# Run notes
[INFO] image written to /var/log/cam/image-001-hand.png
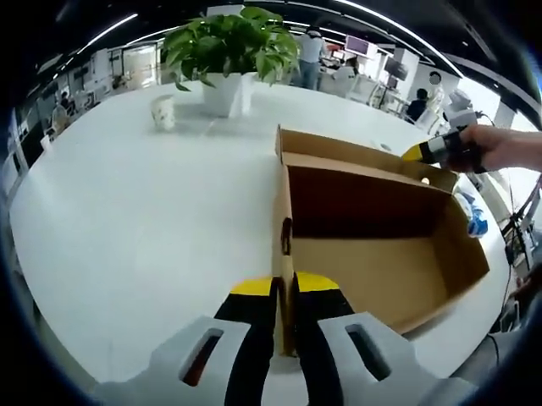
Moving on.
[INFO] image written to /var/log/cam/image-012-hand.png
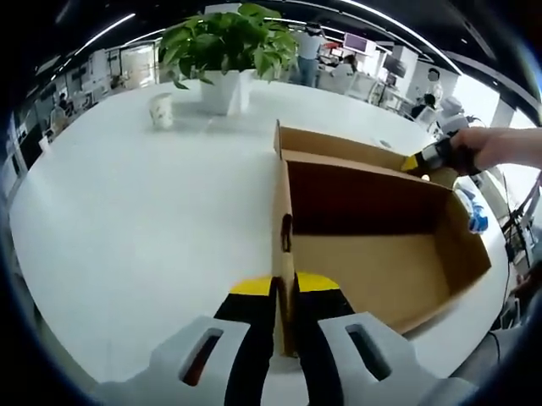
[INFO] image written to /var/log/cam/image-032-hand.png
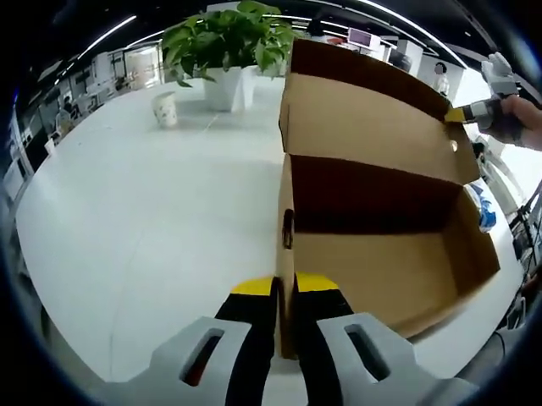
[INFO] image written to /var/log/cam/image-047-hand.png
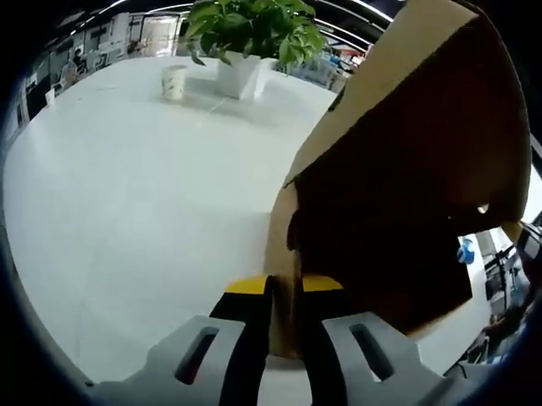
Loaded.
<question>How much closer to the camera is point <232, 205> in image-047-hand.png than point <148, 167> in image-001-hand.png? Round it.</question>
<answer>6 centimeters</answer>
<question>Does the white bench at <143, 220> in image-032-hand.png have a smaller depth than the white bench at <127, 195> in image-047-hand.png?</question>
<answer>no</answer>
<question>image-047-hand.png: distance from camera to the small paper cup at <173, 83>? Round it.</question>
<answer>30 centimeters</answer>
